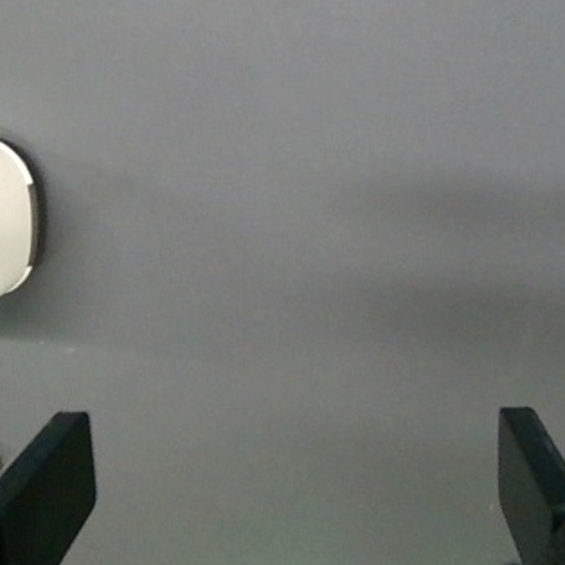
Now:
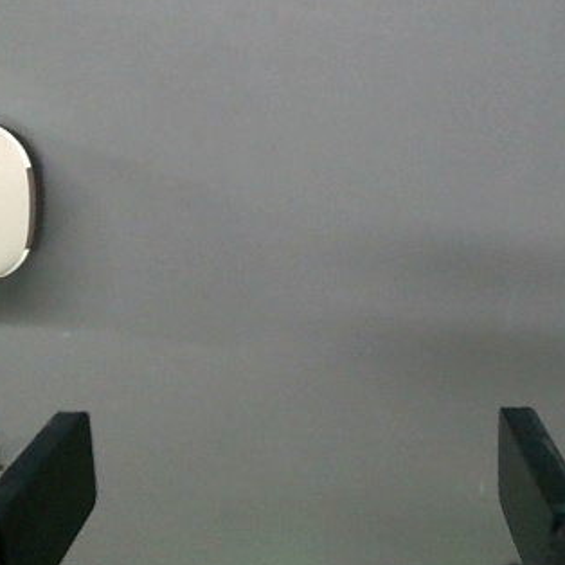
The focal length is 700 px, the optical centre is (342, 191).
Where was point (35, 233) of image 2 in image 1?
[37, 249]
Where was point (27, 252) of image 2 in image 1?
[30, 269]
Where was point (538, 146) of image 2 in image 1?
[561, 169]
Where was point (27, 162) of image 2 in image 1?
[29, 178]
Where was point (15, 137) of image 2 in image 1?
[15, 152]
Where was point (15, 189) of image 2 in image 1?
[15, 209]
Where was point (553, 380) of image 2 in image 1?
out of view
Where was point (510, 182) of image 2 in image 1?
[530, 205]
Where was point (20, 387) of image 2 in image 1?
[24, 401]
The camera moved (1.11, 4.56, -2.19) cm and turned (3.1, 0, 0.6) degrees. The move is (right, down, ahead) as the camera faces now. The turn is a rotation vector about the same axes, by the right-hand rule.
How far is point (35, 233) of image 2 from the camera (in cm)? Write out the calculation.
Match in image 1: (37, 249)
Lens distortion: small
Corrected for the turn = (37, 249) rotated by (-3.1, 0, -0.6) degrees = (36, 291)
Disparity in y = 291 - 233 = 58 px
Pixels from centre = 291 - 191 = 100 px
Depth = (focal length × move down - pixels from centre × move ahead) / disparity = (700 × 4.56 - 100 × (-2.19)) / 58 = (3192 - (-219)) / 58 = 3411 / 58 = 58.8 cm
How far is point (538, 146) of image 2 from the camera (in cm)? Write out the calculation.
Match in image 1: (561, 169)
Lens distortion: small
Corrected for the turn = (561, 169) rotated by (-3.1, 0, -0.6) degrees = (561, 205)
Disparity in y = 205 - 146 = 59 px
Pixels from centre = 205 - 191 = 14 px
Depth = (focal length × move down - pixels from centre × move ahead) / disparity = (700 × 4.56 - 14 × (-2.19)) / 59 = (3192 - (-30.66)) / 59 = 3222.66 / 59 = 54.6 cm
